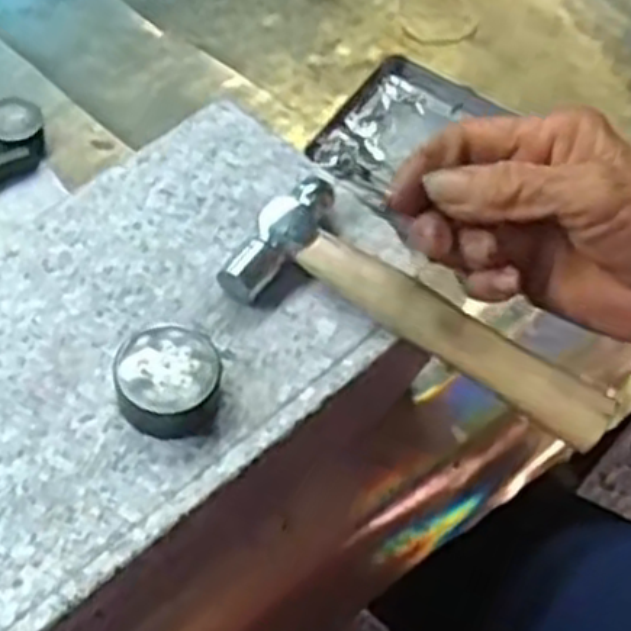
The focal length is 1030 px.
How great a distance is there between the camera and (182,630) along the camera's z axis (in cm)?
42.8

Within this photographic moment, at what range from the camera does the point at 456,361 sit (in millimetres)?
392

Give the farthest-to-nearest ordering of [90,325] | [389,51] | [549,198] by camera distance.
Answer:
[389,51], [90,325], [549,198]

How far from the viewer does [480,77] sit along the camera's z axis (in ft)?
1.922

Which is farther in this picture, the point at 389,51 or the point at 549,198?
the point at 389,51

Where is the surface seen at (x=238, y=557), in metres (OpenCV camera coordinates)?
(-0.033, 0.104, 0.437)

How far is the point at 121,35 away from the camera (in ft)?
1.952

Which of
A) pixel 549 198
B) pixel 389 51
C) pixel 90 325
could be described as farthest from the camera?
pixel 389 51

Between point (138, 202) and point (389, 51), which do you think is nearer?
point (138, 202)

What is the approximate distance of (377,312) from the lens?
0.400 m

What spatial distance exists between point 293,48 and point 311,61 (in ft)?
0.044

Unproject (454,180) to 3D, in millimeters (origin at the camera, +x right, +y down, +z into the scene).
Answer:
(49, -48, 375)

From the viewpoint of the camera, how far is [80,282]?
406 millimetres

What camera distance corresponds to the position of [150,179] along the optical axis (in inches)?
17.24

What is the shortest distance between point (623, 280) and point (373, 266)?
3.60 inches

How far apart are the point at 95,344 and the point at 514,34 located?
13.69 inches

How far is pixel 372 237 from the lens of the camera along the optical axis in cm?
43.2

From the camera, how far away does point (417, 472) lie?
0.492 m

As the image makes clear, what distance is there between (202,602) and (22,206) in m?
0.223

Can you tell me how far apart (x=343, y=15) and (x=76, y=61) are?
0.159 m

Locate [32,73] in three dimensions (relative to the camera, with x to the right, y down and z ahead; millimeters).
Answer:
(-159, -136, 572)

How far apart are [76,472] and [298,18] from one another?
35.2cm

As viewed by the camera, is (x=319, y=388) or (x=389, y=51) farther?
(x=389, y=51)
